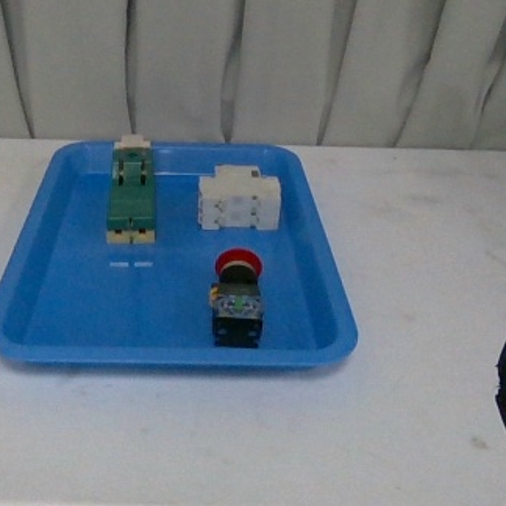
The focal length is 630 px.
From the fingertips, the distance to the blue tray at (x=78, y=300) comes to 17 inches.
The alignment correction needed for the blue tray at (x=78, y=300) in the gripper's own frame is 4 inches to the left and 10 inches down.
